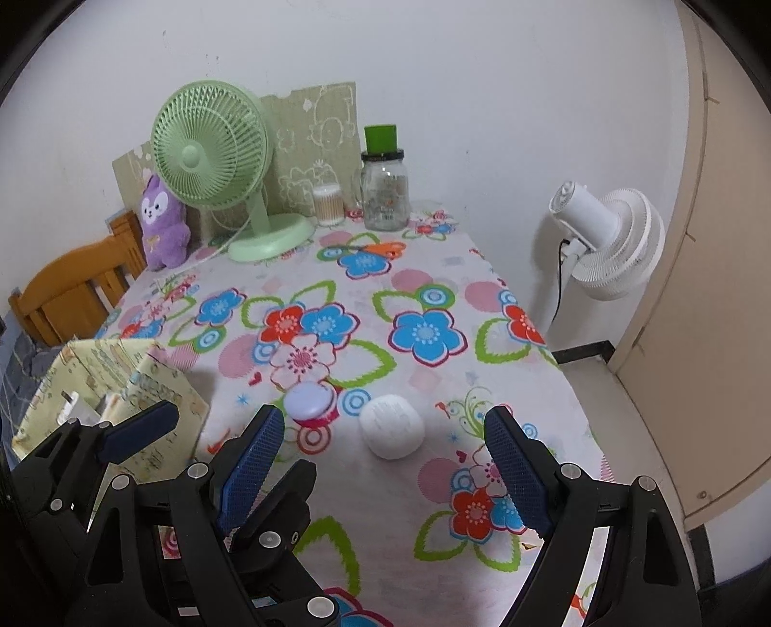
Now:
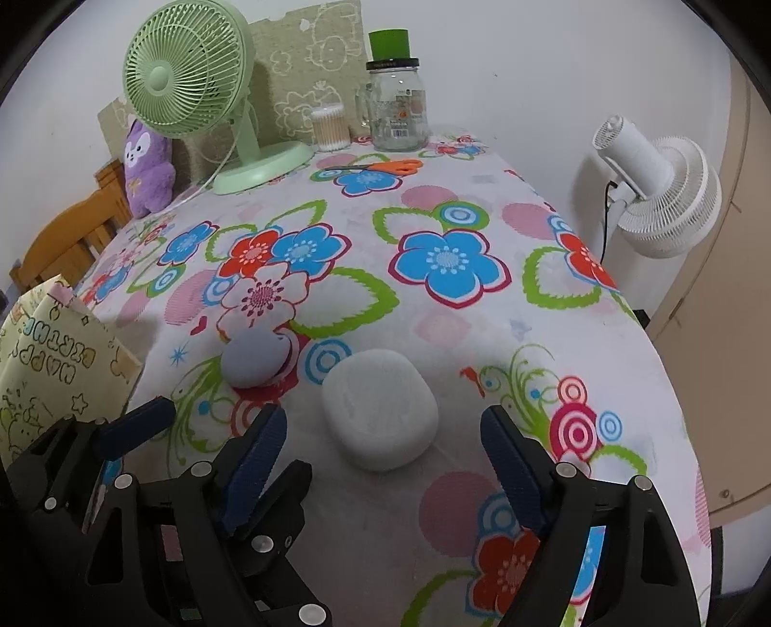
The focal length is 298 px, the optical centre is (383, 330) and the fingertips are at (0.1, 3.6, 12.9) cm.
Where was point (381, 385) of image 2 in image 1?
[393, 414]
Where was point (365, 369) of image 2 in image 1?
[383, 406]
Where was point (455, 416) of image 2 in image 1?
[433, 429]
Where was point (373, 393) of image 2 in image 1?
[389, 418]
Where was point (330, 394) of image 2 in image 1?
[366, 420]
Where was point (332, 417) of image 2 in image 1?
[367, 433]
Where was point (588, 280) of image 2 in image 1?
[522, 341]
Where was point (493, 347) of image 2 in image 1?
[454, 389]
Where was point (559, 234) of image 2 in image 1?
[505, 307]
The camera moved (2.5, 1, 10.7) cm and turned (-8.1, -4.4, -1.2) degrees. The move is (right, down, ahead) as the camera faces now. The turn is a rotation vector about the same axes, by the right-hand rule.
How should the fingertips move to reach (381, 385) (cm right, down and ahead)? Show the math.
In image 1: (393, 414)
Lens distortion: small
With the camera's turn undone = (393, 414) rotated by (8.1, 4.4, 1.2) degrees = (414, 371)
Disparity in x = 414 - 381 = 33 px
Pixels from centre = 414 - 383 = 31 px
Depth = (focal length * move right - pixels from centre * move ahead) / disparity = (298 * 2.5 - 31 * 10.7) / 33 = (745 - 331.7) / 33 = 413.3 / 33 = 12.5 cm
Right of the camera = (x - centre x) * depth / focal length = (381 - 383) * 12.5 / 298 = -0.1 cm
Down from the camera = (y - centre y) * depth / focal length = (385 - 330) * 12.5 / 298 = 2.3 cm
From the fingertips = (right, down, depth) - fingertips = (-0.1, 2.3, 12.5) - (0.1, 3.6, 12.9) = (-0.2, -1.3, -0.4) cm
Between the fingers? maybe
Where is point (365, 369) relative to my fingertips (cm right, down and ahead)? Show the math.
In image 1: (383, 406)
Lens distortion: small
With the camera's turn undone = (383, 406) rotated by (8.1, 4.4, 1.2) degrees = (405, 363)
Disparity in x = 405 - 365 = 40 px
Pixels from centre = 405 - 383 = 22 px
Depth = (focal length * move right - pixels from centre * move ahead) / disparity = (298 * 2.5 - 22 * 10.7) / 40 = (745 - 235.4) / 40 = 509.6 / 40 = 12.7 cm
Right of the camera = (x - centre x) * depth / focal length = (365 - 383) * 12.7 / 298 = -0.8 cm
Down from the camera = (y - centre y) * depth / focal length = (369 - 330) * 12.7 / 298 = 1.7 cm
From the fingertips = (right, down, depth) - fingertips = (-0.8, 1.7, 12.7) - (0.1, 3.6, 12.9) = (-0.9, -1.9, -0.2) cm
Between the fingers? no
